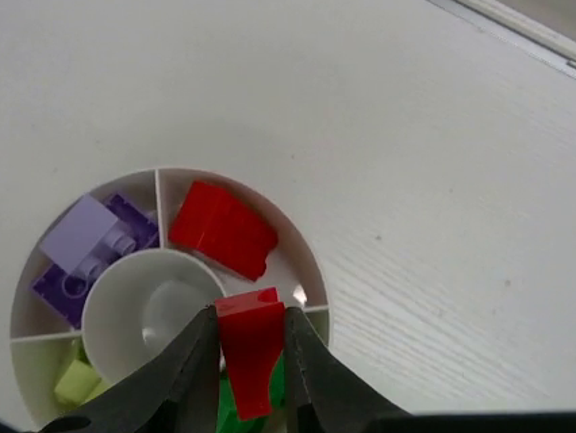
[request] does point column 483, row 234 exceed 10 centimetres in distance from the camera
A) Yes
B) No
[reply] A)
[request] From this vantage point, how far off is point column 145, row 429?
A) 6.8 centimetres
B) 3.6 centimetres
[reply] A)
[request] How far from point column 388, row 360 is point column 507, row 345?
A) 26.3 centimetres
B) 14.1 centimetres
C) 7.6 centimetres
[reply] C)
